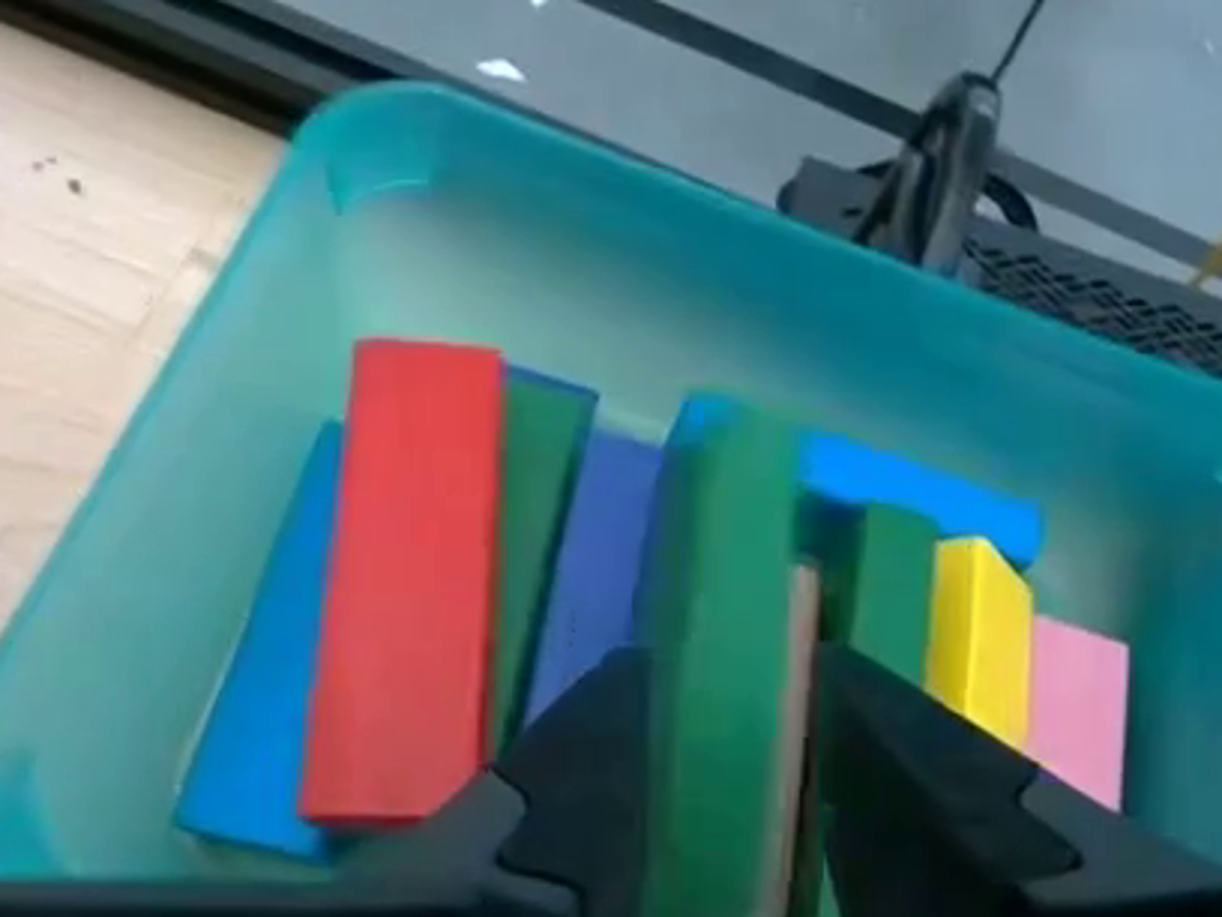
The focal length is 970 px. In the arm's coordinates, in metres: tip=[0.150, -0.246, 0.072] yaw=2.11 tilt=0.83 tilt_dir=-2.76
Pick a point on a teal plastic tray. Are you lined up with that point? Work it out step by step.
Teal plastic tray: at (124, 618)
Where the gripper would land if lowered vertically: (620, 801)
Gap right in the picture ≈ -0.075 m
Gap up in the picture ≈ 0.012 m
Picture right, in the arm's axes = (cos(yaw), sin(yaw)) = (cos(2.11), sin(2.11)) = (-0.513, 0.858)
Picture up, in the arm's axes = (-sin(yaw), cos(yaw)) = (-0.858, -0.513)
Move = gap right × picture right + gap up × picture up = -0.075 × (-0.513, 0.858) + 0.012 × (-0.858, -0.513) = (0.028, -0.071) m
Target = tip + move = (0.150, -0.246) + (0.028, -0.071) = (0.178, -0.317) m
Length of the move = √(0.028² + (-0.071)²) = 0.076 m
Lined up (within 0.02 m)? 0.076 ≥ 0.02, so no
